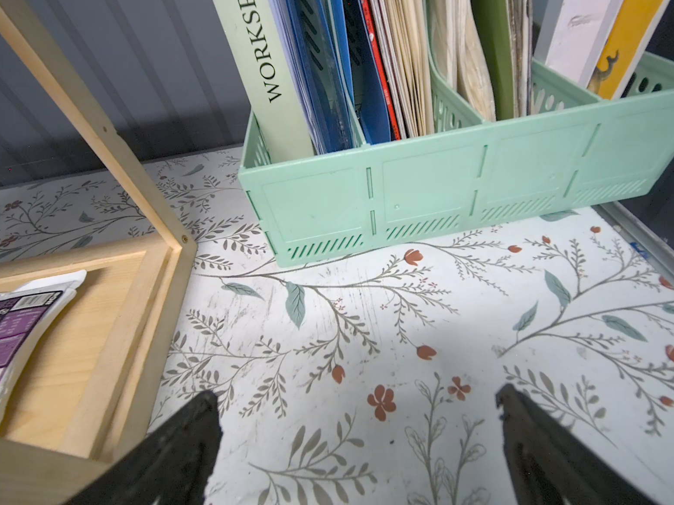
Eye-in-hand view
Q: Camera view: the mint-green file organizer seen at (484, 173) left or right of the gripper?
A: right
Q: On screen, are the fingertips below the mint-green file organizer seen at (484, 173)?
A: yes
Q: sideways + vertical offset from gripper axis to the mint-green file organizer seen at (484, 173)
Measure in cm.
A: right by 9.2 cm and up by 3.0 cm
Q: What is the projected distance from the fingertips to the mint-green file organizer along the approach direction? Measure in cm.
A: 16.1 cm
